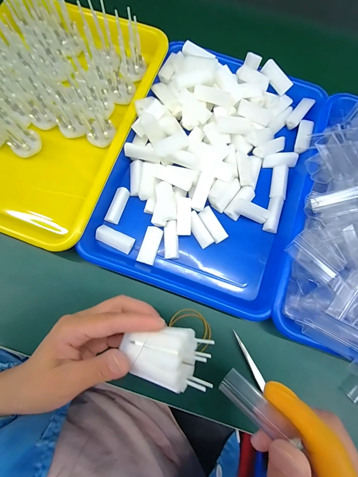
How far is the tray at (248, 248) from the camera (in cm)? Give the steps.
Edge pixels: (296, 78), (213, 309)
Actual size ≈ 31.3 cm
Apparent size = √((296 - 213)² + (309 - 78)²) = 245 px
Focal length ≈ 240 px
Depth = focal length · actual size / apparent size = 240 · 31.3 / 245 = 30.7 cm
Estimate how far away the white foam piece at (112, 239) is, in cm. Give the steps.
Edge pixels: (96, 230), (132, 247)
Actual size ≈ 4.9 cm
Apparent size = √((132 - 96)² + (247 - 230)²) = 40 px
Depth = focal length · actual size / apparent size = 240 · 4.9 / 40 = 29.4 cm
